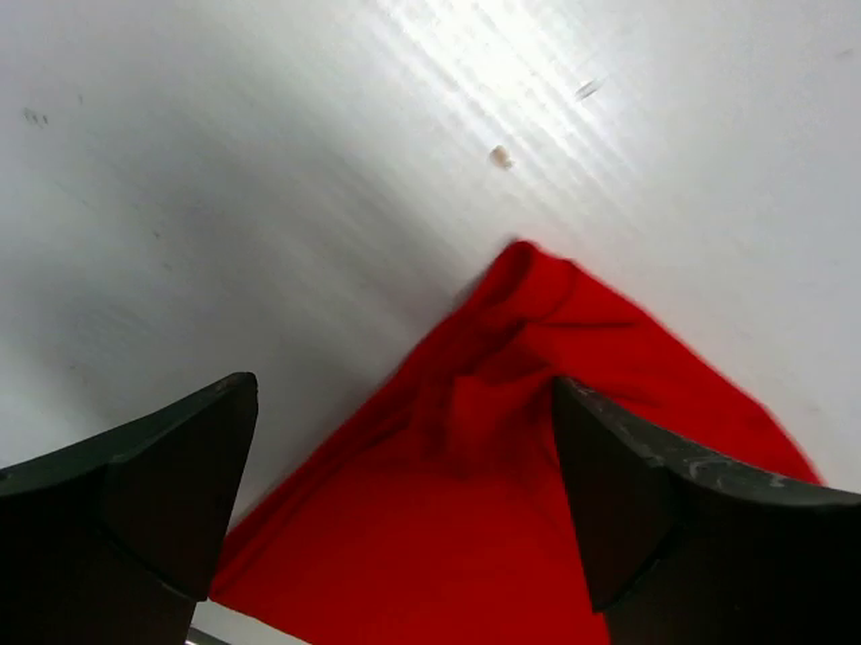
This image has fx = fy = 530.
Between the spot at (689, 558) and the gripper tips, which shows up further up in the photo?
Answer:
In the photo, the gripper tips appear further up.
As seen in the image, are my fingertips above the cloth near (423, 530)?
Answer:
Yes.
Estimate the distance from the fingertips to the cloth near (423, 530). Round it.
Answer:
Estimated at 7 cm.
